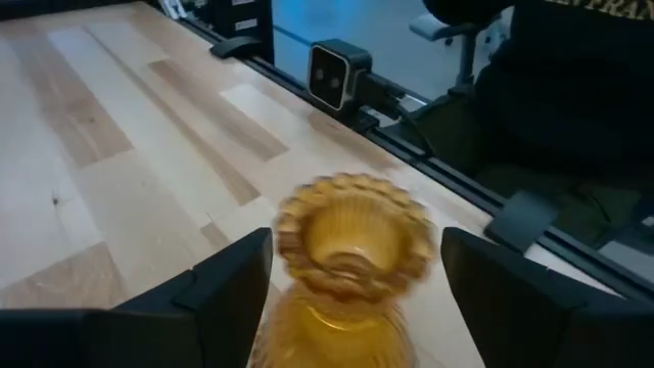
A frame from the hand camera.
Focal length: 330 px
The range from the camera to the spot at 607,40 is 49 cm.
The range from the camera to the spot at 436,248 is 19 cm.
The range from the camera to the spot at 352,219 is 12 cm.
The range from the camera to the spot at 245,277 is 8 cm.
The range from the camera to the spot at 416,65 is 222 cm.
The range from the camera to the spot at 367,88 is 26 cm.
